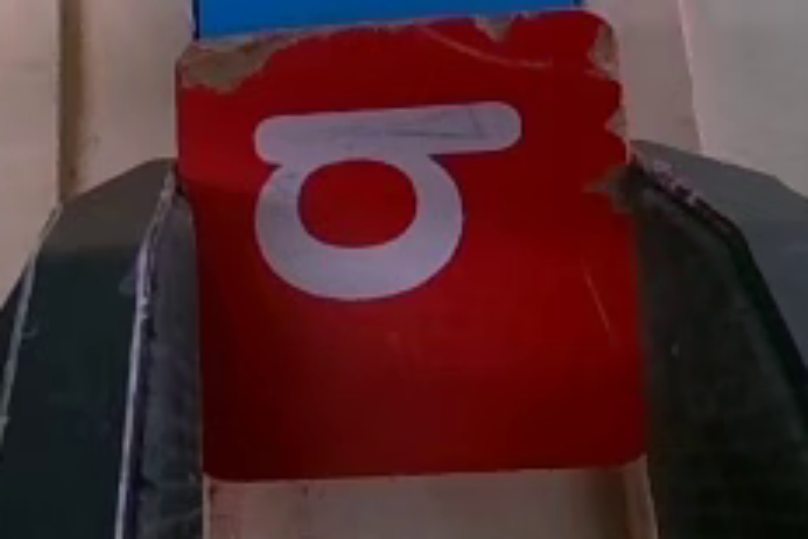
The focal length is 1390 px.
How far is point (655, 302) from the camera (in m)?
0.088
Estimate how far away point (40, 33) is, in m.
0.111
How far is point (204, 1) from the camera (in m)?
0.111
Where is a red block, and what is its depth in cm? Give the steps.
Pixel: (417, 281)
Endpoints: (391, 24), (427, 471)
Size in the image = √((427 - 391)² + (471 - 24)²) = 448 px
True size ≈ 3.1 cm
Distance from the camera = focal length · true size / size in the image = 1390 · 3.1 / 448 = 9.6 cm
